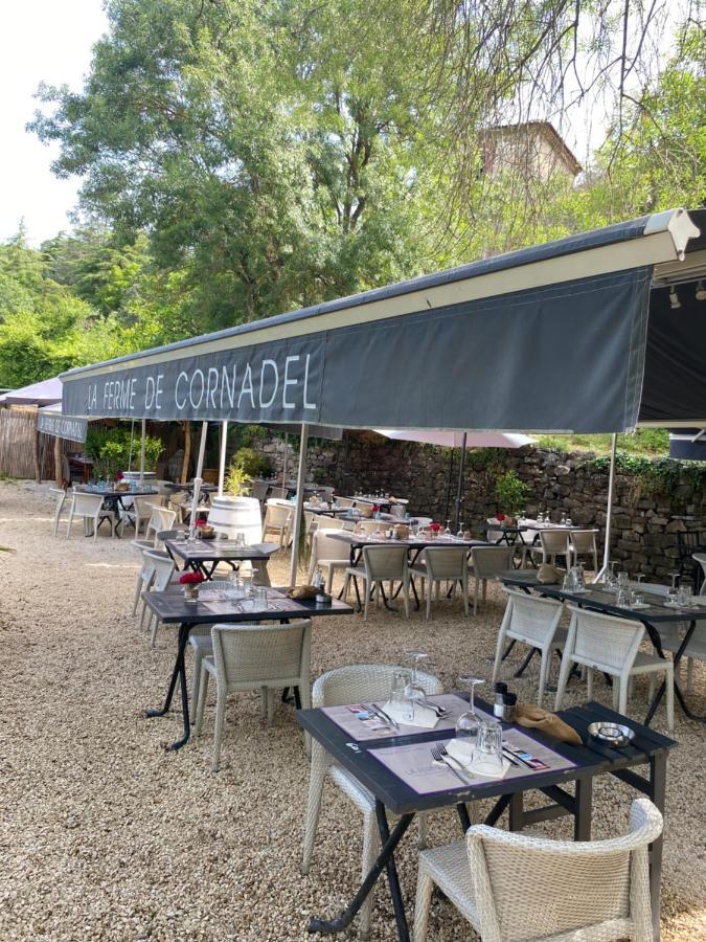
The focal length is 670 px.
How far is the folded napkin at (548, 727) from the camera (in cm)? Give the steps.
Endpoints: (514, 713), (581, 738)
True span ≈ 25.6 cm
Apparent span = sqrt((581 - 514)^2 + (738 - 713)^2) = 72 px
Distance from the camera = focal length * true span / apparent span = 670 * 25.6 / 72 = 238.2 cm
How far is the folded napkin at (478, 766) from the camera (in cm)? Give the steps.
Endpoints: (445, 745), (509, 769)
True span ≈ 21.3 cm
Apparent span = sqrt((509 - 445)^2 + (769 - 745)^2) = 68 px
Distance from the camera = focal length * true span / apparent span = 670 * 21.3 / 68 = 209.9 cm
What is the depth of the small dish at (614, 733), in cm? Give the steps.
Endpoints: (587, 727), (633, 739)
True span ≈ 16.7 cm
Apparent span = sqrt((633 - 587)^2 + (739 - 727)^2) = 48 px
Distance from the camera = focal length * true span / apparent span = 670 * 16.7 / 48 = 233.1 cm
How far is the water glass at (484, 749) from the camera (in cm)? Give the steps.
Endpoints: (493, 721), (484, 776)
True span ≈ 17.6 cm
Apparent span = sqrt((493 - 484)^2 + (776 - 721)^2) = 56 px
Distance from the camera = focal length * true span / apparent span = 670 * 17.6 / 56 = 210.6 cm
